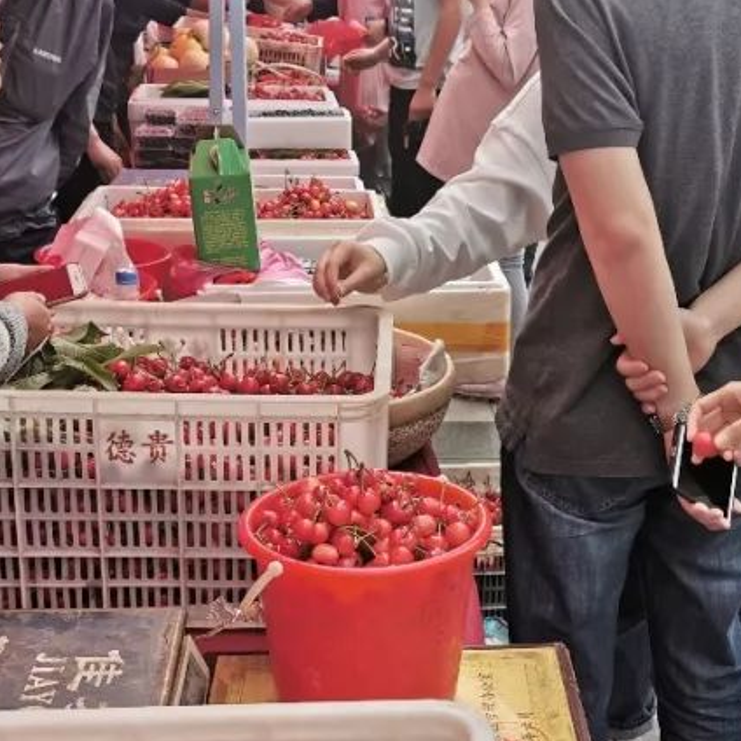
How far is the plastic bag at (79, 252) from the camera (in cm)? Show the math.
Opposite edges: (57, 233), (119, 291)
Real span ≈ 16.3 cm
Apparent span = √((119 − 57)² + (291 − 233)²) = 85 px
Focal length ≈ 1370 px
Distance from the camera = focal length × real span / apparent span = 1370 × 16.3 / 85 = 262.7 cm
